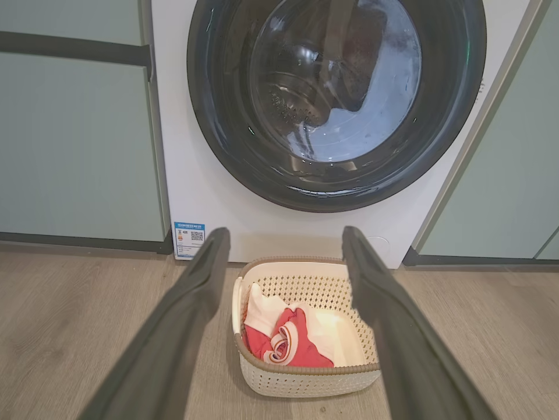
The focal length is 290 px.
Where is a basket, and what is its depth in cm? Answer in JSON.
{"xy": [308, 280], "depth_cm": 63.7}
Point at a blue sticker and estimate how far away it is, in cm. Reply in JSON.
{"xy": [188, 231], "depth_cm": 66.5}
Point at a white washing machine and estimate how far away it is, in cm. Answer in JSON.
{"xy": [323, 92], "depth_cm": 53.1}
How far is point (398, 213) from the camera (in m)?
0.688
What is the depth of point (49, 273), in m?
0.666
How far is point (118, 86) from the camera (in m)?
0.475
